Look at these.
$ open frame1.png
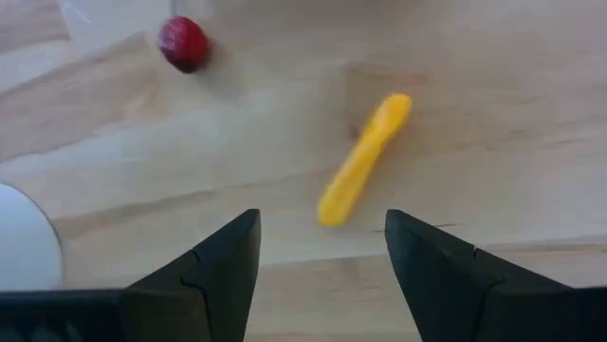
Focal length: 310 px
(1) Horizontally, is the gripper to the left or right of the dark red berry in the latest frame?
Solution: right
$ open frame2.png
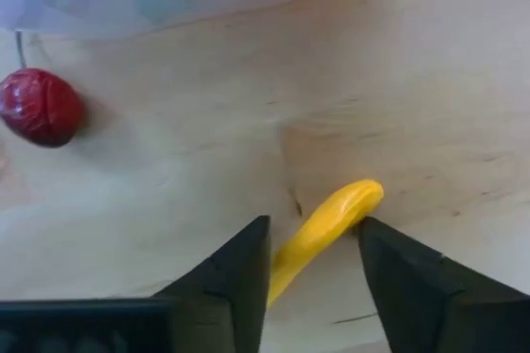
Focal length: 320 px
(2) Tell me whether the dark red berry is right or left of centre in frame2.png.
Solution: left
